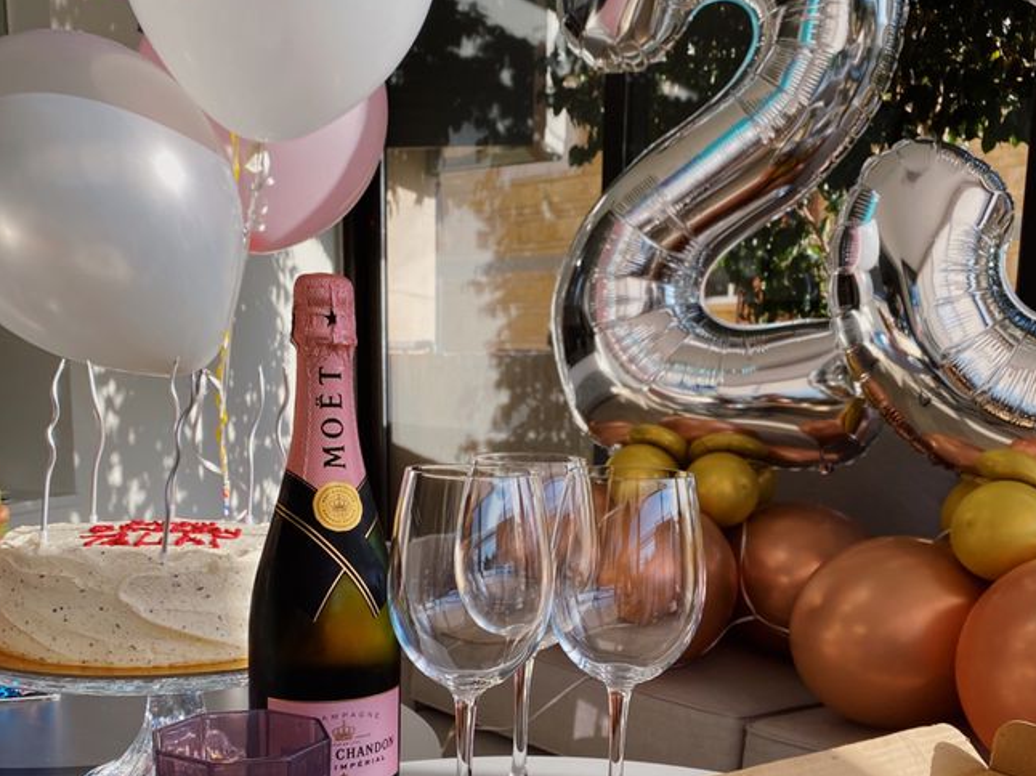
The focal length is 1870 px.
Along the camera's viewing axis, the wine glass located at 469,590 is 0.99m out.
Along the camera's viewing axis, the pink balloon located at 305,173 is 2.06m out.
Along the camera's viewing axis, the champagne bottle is 1.14m out.
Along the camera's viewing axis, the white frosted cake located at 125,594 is 1.31m out.
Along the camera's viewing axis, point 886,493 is 2.38m out.
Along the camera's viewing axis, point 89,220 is 1.45m out.
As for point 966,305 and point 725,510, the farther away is point 725,510.
